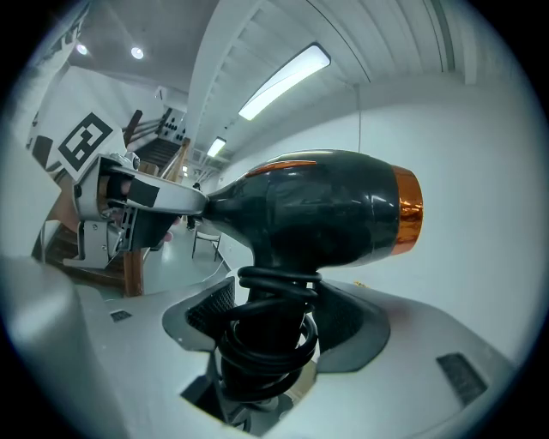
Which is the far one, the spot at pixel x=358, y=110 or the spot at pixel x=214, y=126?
the spot at pixel x=214, y=126
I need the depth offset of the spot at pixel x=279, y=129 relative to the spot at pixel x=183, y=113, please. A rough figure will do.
-8 feet
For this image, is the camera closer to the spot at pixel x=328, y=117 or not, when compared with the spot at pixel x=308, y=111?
yes
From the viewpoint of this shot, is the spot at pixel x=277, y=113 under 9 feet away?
yes
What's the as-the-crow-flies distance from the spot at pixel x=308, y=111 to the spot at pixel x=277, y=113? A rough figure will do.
2 feet
